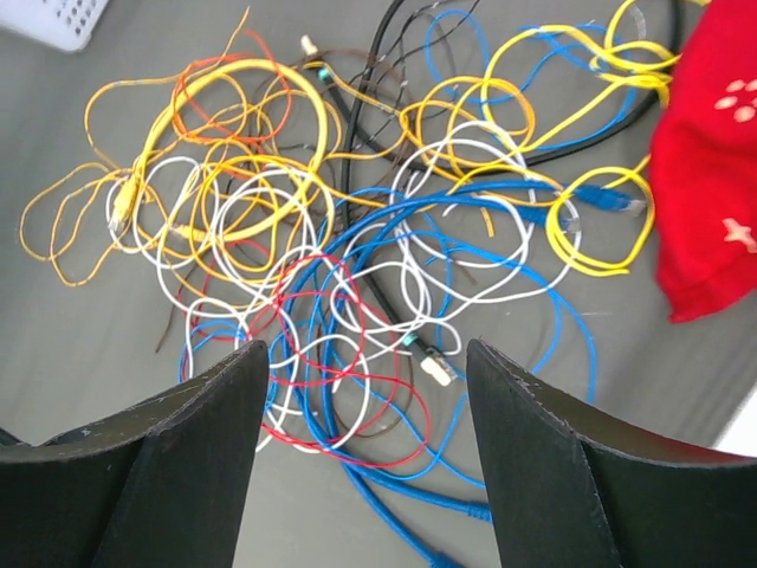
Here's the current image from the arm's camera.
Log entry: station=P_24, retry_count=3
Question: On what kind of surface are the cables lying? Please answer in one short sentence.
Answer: The cables are lying on a plain grey surface.

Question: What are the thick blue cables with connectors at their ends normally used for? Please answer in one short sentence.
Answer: They are normally used to connect devices to a wired network.

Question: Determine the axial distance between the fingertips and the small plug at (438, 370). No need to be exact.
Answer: ~82 millimeters

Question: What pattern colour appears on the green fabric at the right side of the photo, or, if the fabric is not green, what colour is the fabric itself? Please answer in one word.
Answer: Red

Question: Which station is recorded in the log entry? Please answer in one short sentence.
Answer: The recorded station is P_24.

